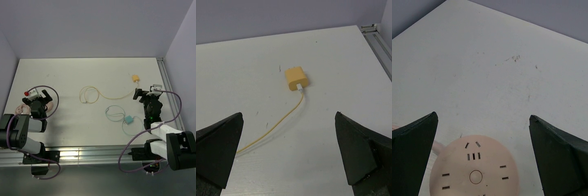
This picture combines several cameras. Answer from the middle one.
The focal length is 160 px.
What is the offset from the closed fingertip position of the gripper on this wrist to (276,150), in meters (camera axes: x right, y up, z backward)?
(-0.025, -0.073, -0.124)

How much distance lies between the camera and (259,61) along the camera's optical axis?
0.428 metres

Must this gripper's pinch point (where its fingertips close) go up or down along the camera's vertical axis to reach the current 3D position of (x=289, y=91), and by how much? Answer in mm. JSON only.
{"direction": "up", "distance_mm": 33}

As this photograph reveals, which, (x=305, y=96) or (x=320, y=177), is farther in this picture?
(x=305, y=96)

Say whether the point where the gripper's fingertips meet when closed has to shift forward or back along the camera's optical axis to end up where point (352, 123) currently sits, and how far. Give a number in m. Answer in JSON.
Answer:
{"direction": "back", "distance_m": 0.036}

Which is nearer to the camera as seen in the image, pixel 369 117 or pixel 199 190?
pixel 199 190

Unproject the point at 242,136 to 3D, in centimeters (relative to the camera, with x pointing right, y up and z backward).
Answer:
(-9.6, -7.1, -29.8)

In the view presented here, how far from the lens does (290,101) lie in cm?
33.7

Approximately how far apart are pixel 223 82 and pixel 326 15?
351mm

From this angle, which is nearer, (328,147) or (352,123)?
(352,123)

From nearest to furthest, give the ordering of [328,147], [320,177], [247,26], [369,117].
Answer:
[320,177]
[328,147]
[369,117]
[247,26]

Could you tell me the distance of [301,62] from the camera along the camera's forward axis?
1.343 ft

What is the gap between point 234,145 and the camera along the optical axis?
13.0 centimetres

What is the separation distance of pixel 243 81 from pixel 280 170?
0.754 ft

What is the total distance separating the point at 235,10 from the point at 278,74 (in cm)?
23.3

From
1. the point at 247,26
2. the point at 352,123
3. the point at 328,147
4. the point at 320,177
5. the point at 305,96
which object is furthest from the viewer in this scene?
the point at 247,26

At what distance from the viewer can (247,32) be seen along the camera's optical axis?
0.501 m

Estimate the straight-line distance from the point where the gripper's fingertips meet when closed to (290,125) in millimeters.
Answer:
156

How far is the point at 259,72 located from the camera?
1.316ft

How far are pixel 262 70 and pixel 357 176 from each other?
35.1 cm

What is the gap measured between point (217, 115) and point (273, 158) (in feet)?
0.509

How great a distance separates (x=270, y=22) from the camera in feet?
1.575

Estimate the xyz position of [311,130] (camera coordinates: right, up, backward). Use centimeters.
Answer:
(3.1, -5.9, -29.1)

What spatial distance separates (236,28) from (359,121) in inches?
17.21

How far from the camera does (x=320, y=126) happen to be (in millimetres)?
294

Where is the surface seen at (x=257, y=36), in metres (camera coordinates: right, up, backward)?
(-0.116, 0.198, -0.513)

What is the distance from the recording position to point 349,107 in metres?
0.313
